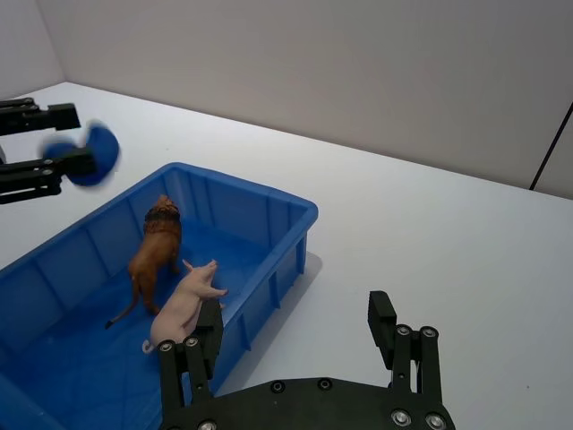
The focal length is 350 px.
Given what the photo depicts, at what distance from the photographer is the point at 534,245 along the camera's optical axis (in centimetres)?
36.6

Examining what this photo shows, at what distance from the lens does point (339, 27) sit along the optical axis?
45.5cm

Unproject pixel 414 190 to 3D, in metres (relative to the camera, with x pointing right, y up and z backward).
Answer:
(0.164, 0.032, -0.449)

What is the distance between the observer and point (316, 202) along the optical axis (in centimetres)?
43.2

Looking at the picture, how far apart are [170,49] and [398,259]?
20.18 inches

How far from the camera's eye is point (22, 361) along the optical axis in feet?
0.888

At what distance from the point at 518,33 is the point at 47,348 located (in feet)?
1.774

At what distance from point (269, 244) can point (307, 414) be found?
26.4cm

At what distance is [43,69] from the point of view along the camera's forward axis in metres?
0.726

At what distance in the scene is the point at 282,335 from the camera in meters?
0.291

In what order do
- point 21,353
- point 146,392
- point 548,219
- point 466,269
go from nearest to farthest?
point 146,392 → point 21,353 → point 466,269 → point 548,219

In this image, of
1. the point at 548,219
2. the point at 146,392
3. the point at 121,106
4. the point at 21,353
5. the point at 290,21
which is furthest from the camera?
the point at 121,106

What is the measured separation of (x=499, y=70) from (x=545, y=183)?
15.6 centimetres

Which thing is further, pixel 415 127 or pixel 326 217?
pixel 415 127

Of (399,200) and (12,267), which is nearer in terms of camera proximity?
(12,267)

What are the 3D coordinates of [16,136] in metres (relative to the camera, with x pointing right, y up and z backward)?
(-0.432, 0.127, -0.562)

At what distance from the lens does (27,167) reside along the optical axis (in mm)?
227

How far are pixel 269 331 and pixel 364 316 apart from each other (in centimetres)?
8.4

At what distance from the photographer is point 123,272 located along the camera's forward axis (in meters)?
0.341

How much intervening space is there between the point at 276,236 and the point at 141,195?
0.451ft

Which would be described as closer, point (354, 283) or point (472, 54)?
point (354, 283)

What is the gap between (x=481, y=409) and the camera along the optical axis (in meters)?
0.244

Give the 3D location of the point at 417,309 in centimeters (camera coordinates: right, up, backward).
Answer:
(11.7, -8.3, -31.0)
